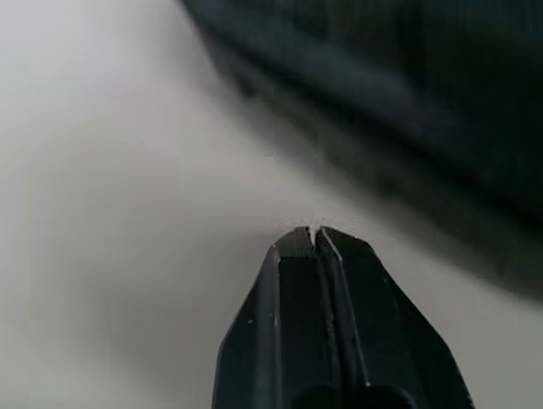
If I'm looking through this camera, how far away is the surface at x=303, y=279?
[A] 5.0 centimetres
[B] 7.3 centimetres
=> B
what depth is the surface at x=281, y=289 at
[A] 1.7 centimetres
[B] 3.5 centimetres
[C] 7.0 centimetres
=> C
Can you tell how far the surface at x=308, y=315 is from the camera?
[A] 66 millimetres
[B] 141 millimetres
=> A
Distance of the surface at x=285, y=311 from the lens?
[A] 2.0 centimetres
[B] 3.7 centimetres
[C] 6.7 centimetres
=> C
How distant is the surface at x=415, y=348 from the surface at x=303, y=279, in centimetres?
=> 1.8 centimetres
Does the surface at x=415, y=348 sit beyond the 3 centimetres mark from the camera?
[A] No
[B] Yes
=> B
